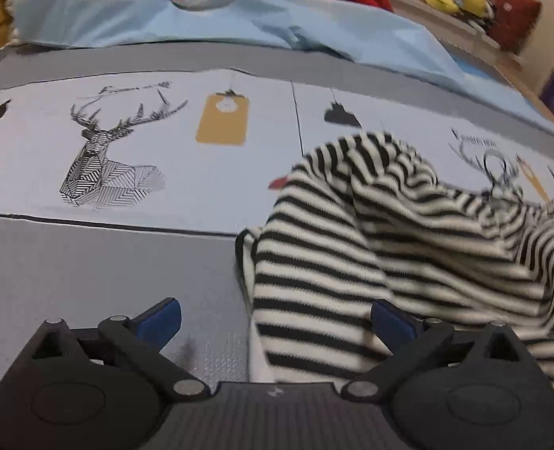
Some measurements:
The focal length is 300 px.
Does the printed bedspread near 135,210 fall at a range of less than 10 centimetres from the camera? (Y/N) N
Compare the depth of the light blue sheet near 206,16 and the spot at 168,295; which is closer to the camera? The spot at 168,295
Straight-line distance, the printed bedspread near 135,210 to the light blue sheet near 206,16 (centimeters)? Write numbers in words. Fifty-four centimetres
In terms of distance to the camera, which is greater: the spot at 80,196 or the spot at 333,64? The spot at 333,64
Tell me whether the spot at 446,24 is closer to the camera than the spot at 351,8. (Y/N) N
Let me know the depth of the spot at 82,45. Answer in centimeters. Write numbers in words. Forty-nine centimetres
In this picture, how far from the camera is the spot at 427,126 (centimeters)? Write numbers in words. Forty-five centimetres
